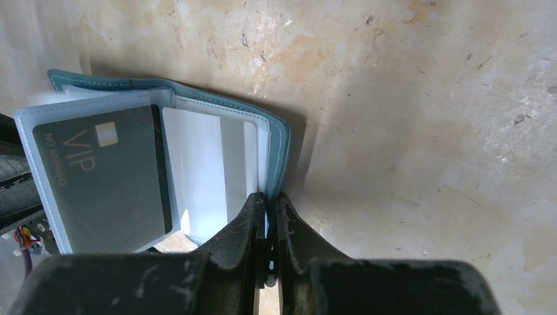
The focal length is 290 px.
Right or left: which way to slide the gripper toward the dark card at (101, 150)?
Answer:
left
What's the distance to the dark card from the camera position?
Answer:
12.9 cm
